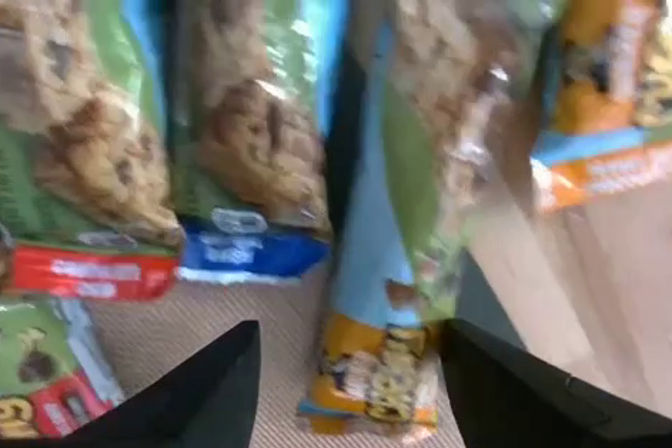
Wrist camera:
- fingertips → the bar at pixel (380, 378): 0.5 inches.
